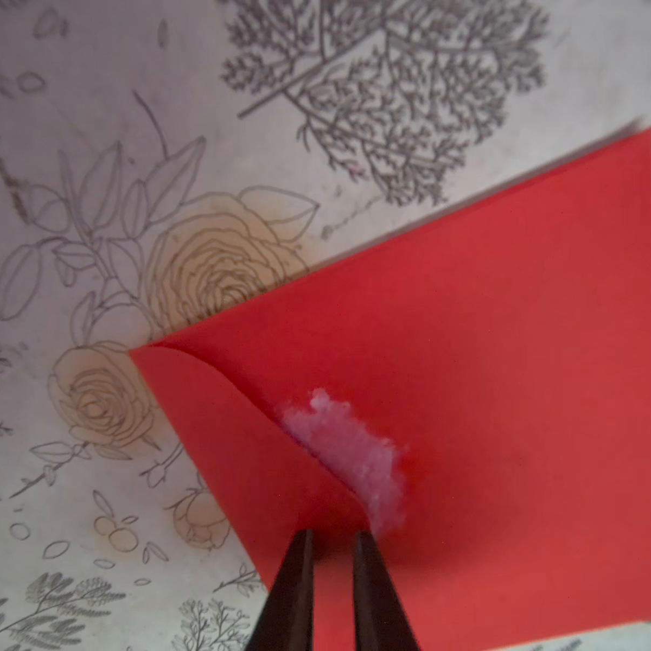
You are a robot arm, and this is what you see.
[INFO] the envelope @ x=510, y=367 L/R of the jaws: right
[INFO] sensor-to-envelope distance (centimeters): 7.7
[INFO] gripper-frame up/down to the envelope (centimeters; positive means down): -4.8
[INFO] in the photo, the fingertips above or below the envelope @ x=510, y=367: below
